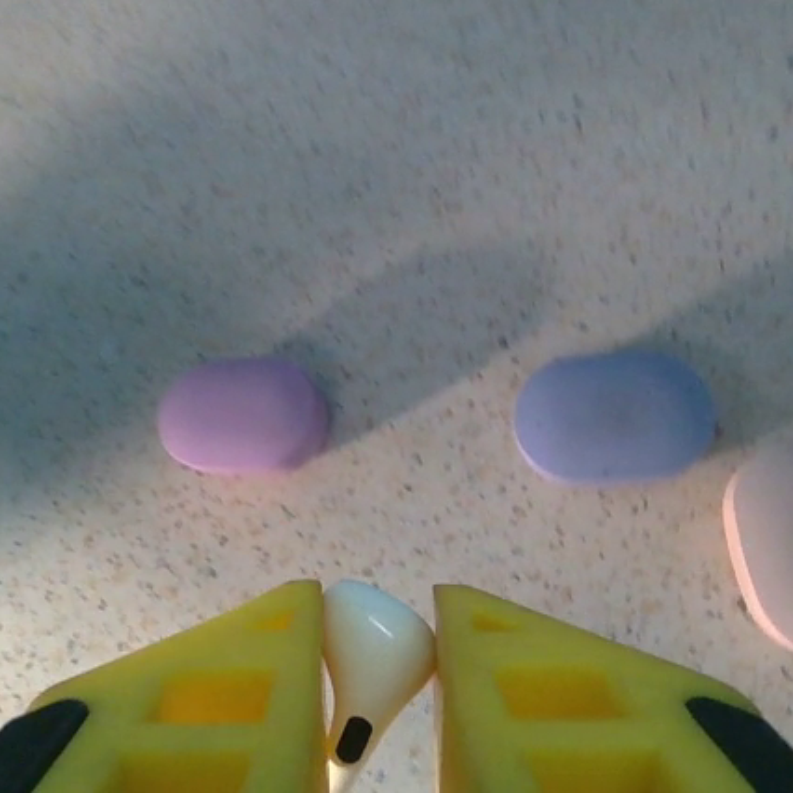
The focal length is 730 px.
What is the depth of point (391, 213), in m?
0.295
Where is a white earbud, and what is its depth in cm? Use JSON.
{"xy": [378, 645], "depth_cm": 8.6}
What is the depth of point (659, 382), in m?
0.220
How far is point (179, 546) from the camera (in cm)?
26.9
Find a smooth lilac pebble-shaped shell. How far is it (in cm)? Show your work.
Location: (239, 416)
Opposite edges: (159, 416), (328, 416)
Apparent size = 328 - 159 = 169 px
True size: about 6.2 cm
Depth = focal length * true size / apparent size = 730 * 6.2 / 169 = 26.8 cm
